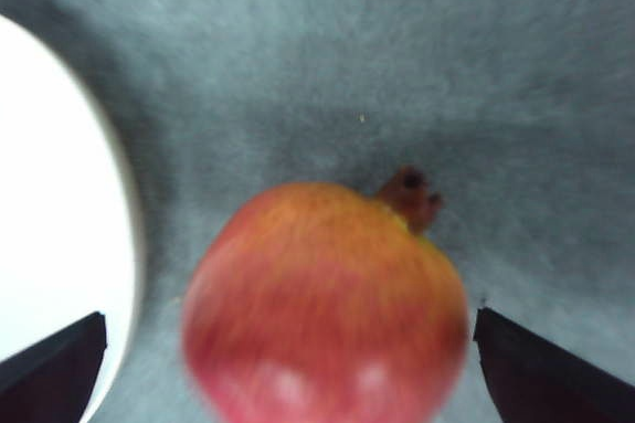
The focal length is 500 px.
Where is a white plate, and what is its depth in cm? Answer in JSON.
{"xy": [17, 221], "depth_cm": 22.9}
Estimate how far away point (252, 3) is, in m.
0.182
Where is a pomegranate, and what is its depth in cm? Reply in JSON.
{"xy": [326, 324], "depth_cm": 10.6}
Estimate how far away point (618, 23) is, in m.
0.142
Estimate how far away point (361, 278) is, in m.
0.111
